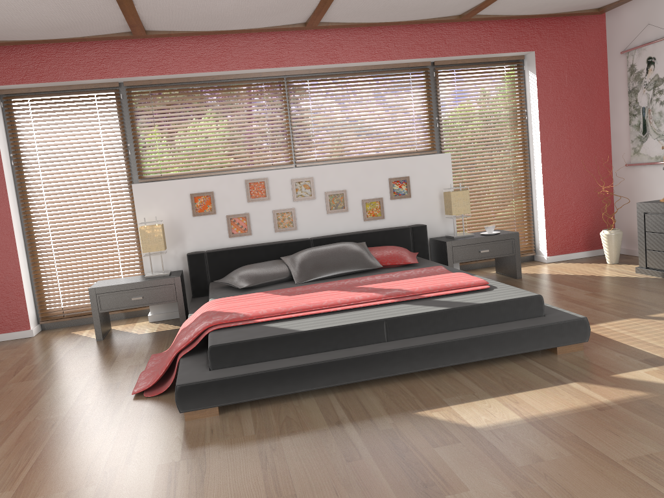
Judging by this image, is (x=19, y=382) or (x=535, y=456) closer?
(x=535, y=456)

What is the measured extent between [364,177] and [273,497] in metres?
3.67

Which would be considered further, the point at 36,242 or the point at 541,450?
the point at 36,242

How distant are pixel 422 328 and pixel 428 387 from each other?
350 mm

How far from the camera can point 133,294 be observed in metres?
4.55

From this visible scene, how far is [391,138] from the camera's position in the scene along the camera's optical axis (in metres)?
5.59

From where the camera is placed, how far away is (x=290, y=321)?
3194 millimetres

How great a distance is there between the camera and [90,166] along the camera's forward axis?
5049 millimetres

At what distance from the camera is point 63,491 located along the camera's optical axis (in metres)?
2.18

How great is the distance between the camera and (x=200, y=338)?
3142 millimetres

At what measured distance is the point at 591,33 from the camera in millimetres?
5727

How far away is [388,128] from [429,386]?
3286mm

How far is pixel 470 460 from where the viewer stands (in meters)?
2.09

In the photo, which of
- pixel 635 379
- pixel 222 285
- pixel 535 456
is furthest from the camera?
pixel 222 285

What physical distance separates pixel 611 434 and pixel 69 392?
2.83m

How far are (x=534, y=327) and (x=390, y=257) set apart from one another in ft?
5.74

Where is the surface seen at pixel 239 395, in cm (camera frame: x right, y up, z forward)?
(-44, -70, 275)

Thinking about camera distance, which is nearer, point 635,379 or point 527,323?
point 635,379

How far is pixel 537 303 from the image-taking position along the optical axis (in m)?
3.20

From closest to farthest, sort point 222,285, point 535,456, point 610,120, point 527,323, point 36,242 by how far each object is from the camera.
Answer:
point 535,456, point 527,323, point 222,285, point 36,242, point 610,120

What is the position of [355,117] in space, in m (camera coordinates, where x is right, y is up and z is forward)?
(0.23, 1.28, 5.56)

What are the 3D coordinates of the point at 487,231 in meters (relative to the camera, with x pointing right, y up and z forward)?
(1.42, 0.16, 5.25)

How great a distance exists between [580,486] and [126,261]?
4.32m
